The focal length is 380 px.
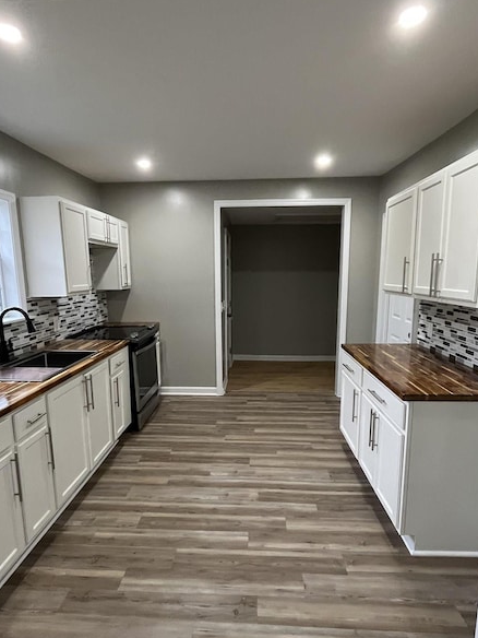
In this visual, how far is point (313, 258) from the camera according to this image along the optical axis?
6.48m

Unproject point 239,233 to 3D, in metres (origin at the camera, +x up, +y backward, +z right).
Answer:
(1.43, -6.52, 0.00)

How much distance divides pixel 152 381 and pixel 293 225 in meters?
3.63

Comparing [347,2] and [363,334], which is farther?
[363,334]

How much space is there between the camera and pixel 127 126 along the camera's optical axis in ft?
9.23

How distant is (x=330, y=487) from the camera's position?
2.70 metres

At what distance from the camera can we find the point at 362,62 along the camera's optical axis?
2.01 meters

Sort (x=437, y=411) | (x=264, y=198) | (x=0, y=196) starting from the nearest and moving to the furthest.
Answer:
(x=437, y=411) < (x=0, y=196) < (x=264, y=198)

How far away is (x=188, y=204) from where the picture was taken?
4565mm

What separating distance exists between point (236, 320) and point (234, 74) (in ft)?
15.6

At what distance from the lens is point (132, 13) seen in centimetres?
160

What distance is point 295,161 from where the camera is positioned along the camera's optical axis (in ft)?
12.4

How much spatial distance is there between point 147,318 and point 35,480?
9.45 feet

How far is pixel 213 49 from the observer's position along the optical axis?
6.17ft

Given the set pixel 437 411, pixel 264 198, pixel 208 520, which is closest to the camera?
pixel 437 411

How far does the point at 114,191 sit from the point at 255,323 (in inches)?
125

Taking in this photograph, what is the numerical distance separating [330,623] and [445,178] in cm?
239

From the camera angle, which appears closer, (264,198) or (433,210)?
(433,210)

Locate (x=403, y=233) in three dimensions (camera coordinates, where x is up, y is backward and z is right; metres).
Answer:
(0.63, -2.89, 1.22)

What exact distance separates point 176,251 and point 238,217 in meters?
1.24

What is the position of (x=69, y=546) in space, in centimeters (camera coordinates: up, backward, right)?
(-131, -211, -98)

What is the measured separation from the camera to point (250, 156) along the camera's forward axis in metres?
3.62

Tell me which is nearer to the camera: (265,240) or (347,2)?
(347,2)
